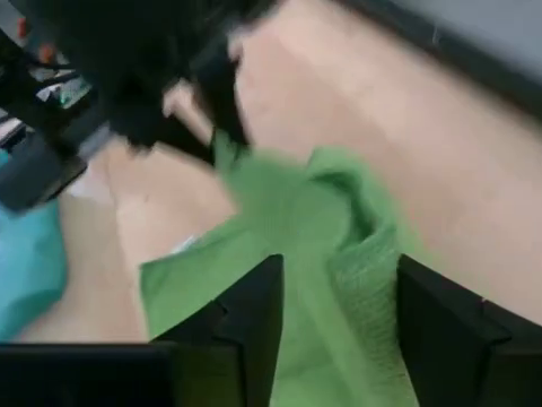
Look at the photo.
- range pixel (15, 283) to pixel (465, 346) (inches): 15
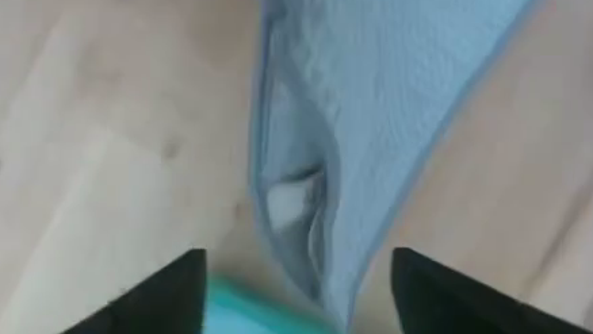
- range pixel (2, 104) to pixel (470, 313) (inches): 10
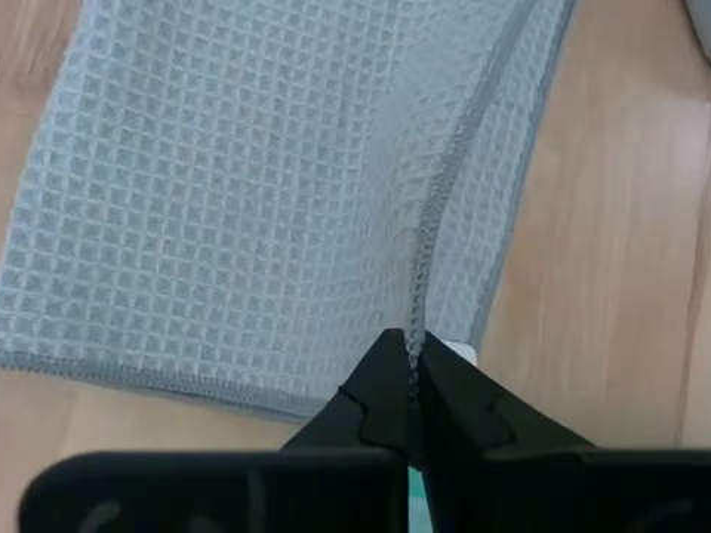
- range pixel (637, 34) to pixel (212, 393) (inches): 11
